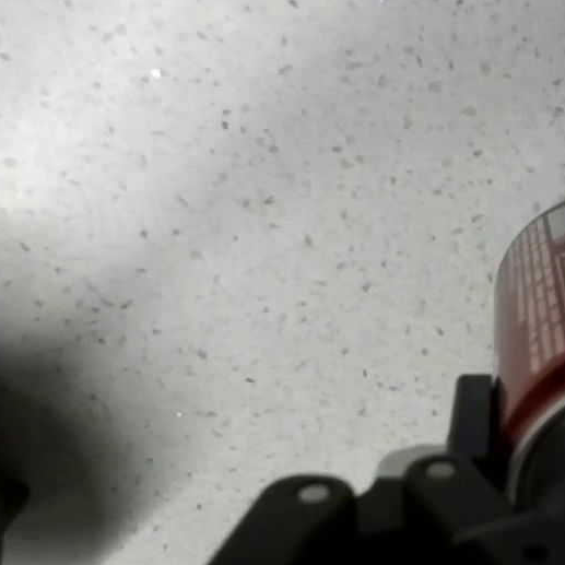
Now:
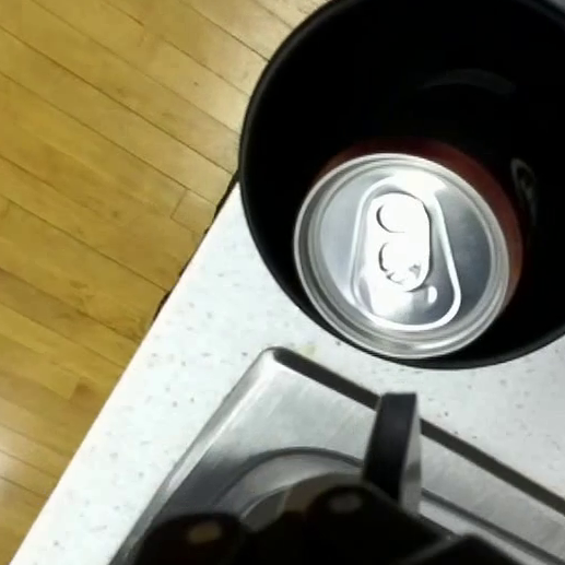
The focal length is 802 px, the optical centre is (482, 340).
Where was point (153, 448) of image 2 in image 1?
out of view
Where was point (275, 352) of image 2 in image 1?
out of view
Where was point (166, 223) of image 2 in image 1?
out of view
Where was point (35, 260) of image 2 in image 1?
out of view
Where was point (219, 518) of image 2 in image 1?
on the gripper
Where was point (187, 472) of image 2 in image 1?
out of view
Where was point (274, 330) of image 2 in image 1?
out of view
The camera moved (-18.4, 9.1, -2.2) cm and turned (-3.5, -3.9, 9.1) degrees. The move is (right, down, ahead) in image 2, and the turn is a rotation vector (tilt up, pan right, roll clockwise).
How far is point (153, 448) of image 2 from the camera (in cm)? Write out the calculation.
In image 1: out of view, so can't triangulate
Depth by eye ≈ 35.5 cm
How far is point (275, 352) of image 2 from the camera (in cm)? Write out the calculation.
In image 1: out of view, so can't triangulate
Depth by eye ≈ 33.1 cm
